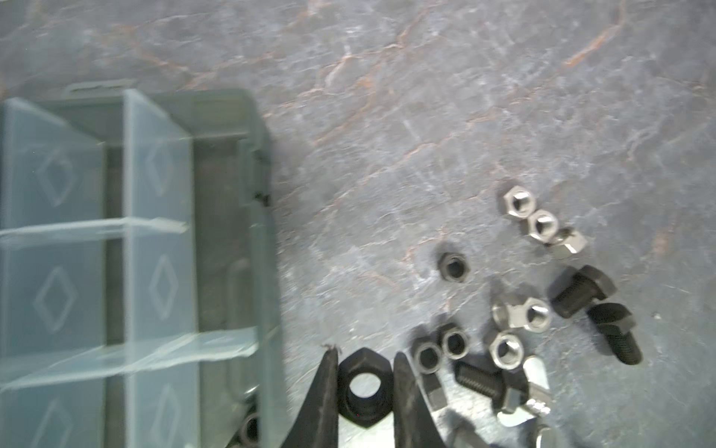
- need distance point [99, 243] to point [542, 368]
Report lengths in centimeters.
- approximately 33.4 centimeters
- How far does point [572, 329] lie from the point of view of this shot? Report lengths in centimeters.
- approximately 20.0 centimeters
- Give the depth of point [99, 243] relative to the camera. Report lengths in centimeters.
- approximately 18.1 centimeters
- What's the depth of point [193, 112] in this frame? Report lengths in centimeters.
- approximately 16.9 centimeters
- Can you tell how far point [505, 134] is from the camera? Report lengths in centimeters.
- approximately 21.3 centimeters
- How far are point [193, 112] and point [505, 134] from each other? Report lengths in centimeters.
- approximately 24.0 centimeters
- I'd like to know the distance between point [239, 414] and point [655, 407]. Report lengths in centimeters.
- approximately 32.1 centimeters
